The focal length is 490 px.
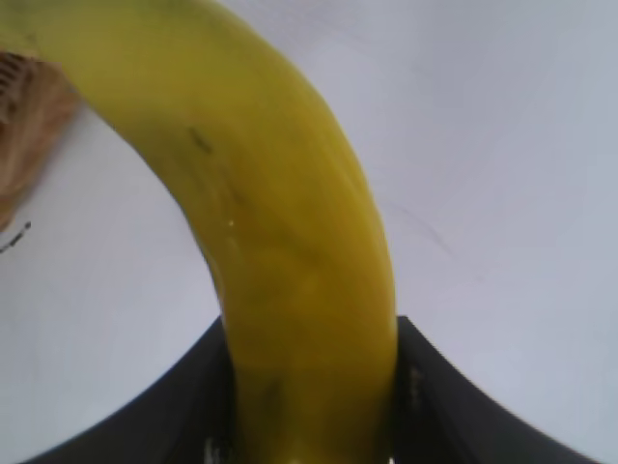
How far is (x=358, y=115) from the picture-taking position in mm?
314

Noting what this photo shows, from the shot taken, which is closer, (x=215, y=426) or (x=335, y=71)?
(x=215, y=426)

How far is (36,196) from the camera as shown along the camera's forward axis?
1.009 ft

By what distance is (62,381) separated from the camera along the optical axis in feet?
1.05

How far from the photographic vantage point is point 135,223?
313 mm

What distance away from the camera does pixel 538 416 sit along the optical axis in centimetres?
34.0

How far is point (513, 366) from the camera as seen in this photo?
33.6 cm

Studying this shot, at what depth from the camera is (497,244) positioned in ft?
1.07

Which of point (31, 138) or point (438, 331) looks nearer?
point (31, 138)

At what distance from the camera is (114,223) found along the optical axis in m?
0.31

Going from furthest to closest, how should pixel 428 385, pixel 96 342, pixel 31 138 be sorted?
pixel 96 342, pixel 31 138, pixel 428 385

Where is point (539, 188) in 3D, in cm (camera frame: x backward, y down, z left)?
(-32.5, -2.1, -14.8)

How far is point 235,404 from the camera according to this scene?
0.10 metres

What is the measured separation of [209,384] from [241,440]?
0.02 metres

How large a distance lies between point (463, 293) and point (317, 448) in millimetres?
257

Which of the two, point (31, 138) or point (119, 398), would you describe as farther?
point (119, 398)

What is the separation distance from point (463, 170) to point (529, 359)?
5.32 inches

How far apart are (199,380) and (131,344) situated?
0.846ft

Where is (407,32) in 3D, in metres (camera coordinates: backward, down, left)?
(-0.310, -0.118, -0.060)

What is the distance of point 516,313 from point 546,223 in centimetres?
6.3

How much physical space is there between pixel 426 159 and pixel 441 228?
0.05 m

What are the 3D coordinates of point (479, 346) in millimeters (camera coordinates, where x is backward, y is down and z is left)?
(-333, 84, -112)

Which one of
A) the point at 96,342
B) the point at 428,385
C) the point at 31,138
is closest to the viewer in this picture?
the point at 428,385
